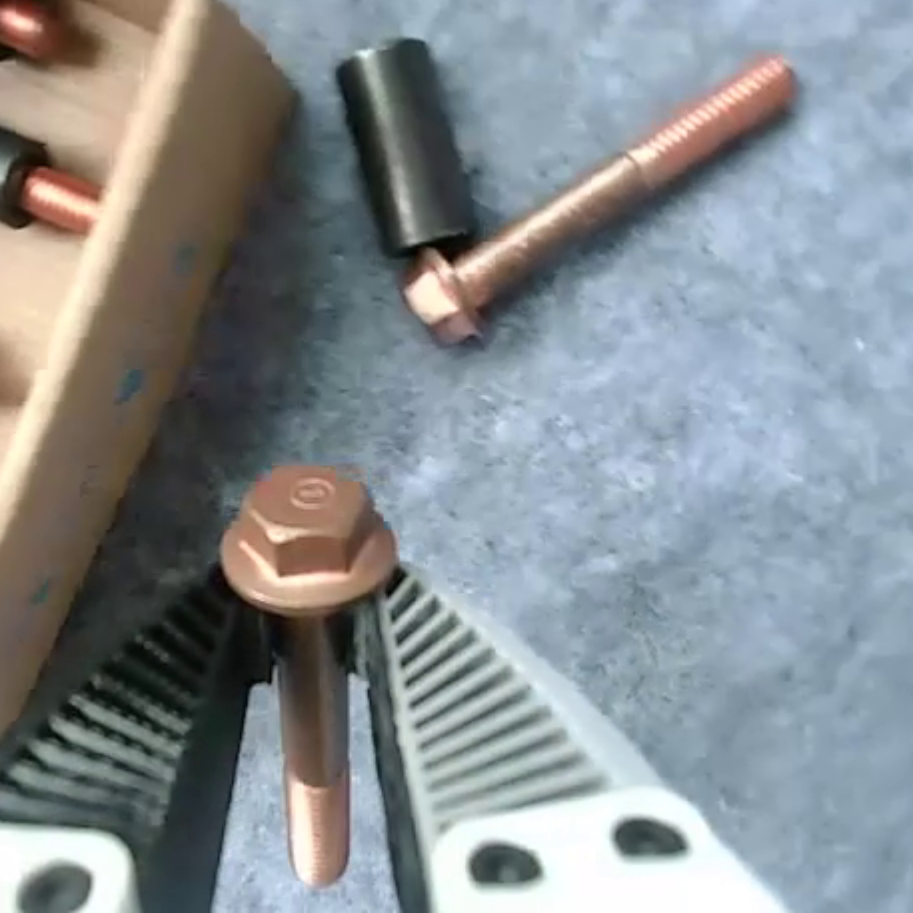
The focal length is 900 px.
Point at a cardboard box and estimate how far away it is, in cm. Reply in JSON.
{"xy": [126, 354], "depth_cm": 15.1}
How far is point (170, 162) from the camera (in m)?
0.134
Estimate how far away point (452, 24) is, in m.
0.167
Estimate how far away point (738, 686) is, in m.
0.172
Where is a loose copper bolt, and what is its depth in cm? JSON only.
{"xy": [606, 182], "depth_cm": 15.7}
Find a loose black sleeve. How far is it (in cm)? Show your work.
Location: (406, 144)
Edges: (378, 48), (434, 246)
Apparent span = √((434 − 378)² + (246 − 48)²) = 206 px
True span ≈ 3.5 cm
Depth = focal length × true span / apparent span = 900 × 3.5 / 206 = 15.3 cm
